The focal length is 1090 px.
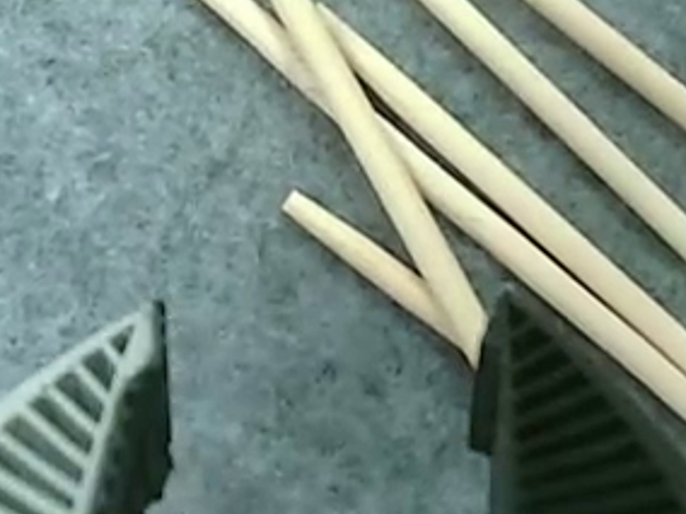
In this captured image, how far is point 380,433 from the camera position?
0.569 ft

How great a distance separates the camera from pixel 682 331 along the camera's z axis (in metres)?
0.178

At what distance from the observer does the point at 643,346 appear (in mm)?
176

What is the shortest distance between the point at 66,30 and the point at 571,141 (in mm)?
83

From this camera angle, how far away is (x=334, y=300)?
0.568 ft

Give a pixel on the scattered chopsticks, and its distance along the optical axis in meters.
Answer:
(358, 119), 0.166 meters

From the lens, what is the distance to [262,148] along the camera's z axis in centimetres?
17.2

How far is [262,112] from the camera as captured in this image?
0.172 meters

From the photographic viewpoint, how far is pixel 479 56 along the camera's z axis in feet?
0.582

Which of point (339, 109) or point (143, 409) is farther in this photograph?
point (339, 109)

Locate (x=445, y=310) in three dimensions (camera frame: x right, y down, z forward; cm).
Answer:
(1.6, 0.8, 16.9)

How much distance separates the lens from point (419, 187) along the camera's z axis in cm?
17.3

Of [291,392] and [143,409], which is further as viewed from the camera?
[291,392]

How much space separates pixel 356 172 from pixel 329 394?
0.116 ft

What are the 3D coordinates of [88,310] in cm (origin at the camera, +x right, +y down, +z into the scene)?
(-3.9, 0.8, 16.6)

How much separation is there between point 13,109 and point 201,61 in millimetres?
30

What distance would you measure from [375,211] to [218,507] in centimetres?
5.2
